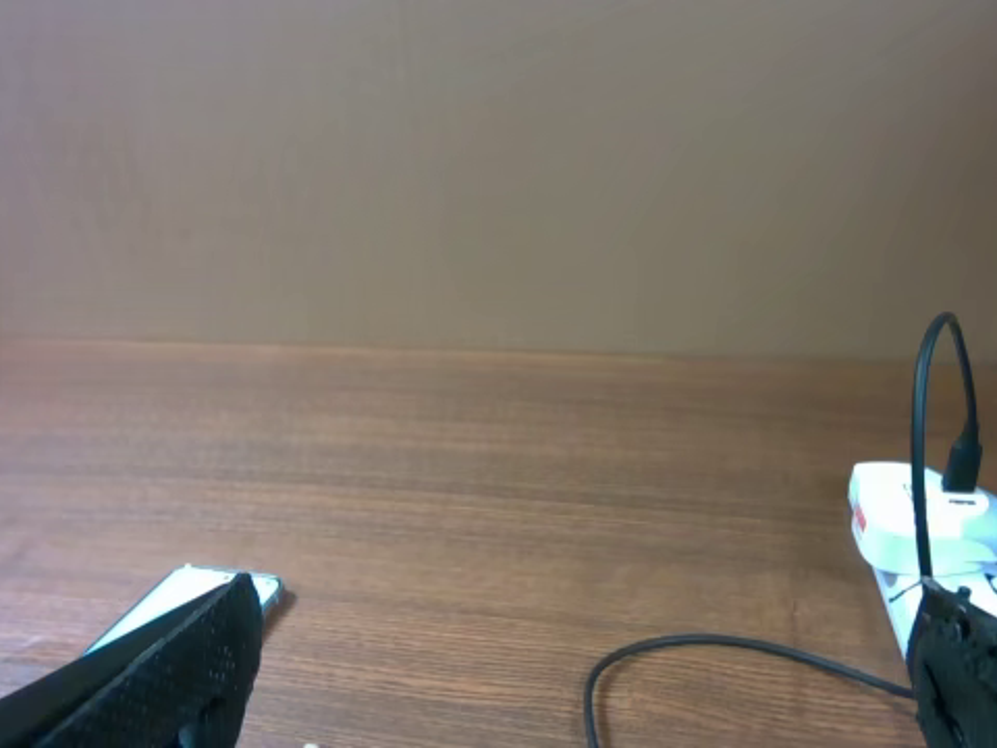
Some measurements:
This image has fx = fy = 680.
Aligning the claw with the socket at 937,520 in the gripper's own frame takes 166 millimeters right and 125 millimeters down.
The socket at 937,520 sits 282 millimeters from the gripper's fingertips.
